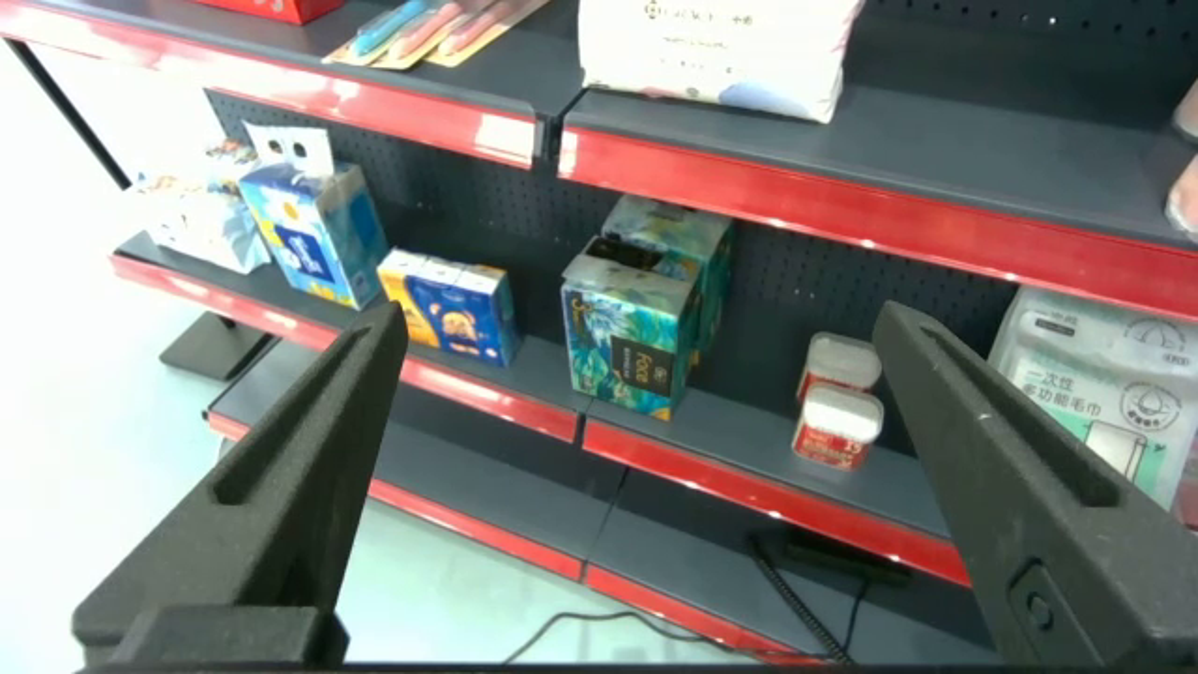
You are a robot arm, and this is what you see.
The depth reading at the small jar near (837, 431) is 0.659 m.
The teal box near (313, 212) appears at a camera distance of 0.732 m.
